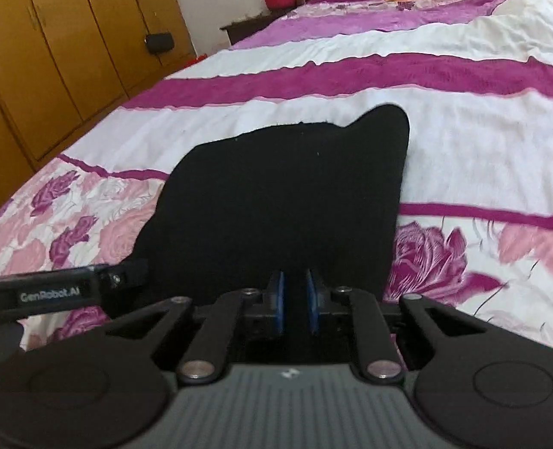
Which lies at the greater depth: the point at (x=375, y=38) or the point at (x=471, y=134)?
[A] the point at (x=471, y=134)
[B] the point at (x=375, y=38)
[B] the point at (x=375, y=38)
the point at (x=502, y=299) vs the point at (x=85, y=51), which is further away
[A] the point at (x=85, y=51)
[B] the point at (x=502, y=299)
[A] the point at (x=85, y=51)
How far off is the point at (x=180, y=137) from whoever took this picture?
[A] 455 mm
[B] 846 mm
[A] 455 mm
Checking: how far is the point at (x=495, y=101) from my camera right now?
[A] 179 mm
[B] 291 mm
[B] 291 mm
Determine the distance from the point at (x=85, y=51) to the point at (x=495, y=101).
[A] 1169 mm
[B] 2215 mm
[B] 2215 mm
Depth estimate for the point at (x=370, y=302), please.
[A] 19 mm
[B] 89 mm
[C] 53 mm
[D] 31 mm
[B] 89 mm
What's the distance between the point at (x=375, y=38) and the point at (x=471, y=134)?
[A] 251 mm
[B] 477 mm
[B] 477 mm
